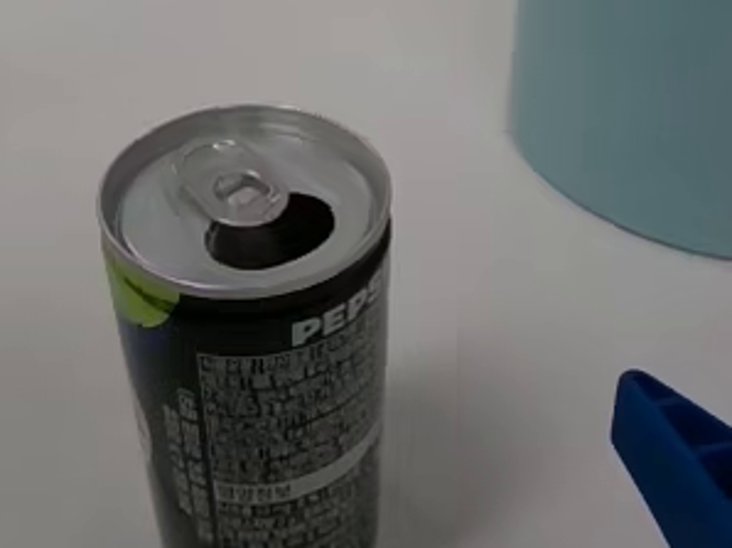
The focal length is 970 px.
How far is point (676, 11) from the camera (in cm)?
26.3
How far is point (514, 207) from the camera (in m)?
0.324
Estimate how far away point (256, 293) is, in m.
0.153
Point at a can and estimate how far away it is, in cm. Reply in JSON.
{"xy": [249, 286], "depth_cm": 15.4}
